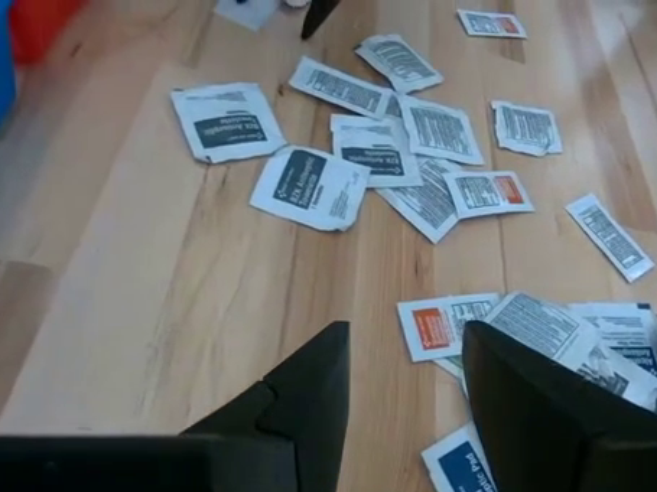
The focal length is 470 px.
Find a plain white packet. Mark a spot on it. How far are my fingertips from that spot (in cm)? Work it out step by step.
Where the fingertips would meet: at (410, 345), depth ~ 11.0 cm
Plain white packet: at (224, 113), depth ~ 27.1 cm
Forward = object depth - fingertip depth = 27.1 - 11.0 = 16.1 cm
Right of the fingertips ~ -9.3 cm
Down from the fingertips ~ -10.7 cm
Total distance = sqrt(forward**2 + right**2 + down**2) = sqrt(16.1**2 + (-9.3)**2 + (-10.7)**2) = 21.5 cm
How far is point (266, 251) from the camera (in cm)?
23.7
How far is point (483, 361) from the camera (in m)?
0.09
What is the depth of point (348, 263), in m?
0.25
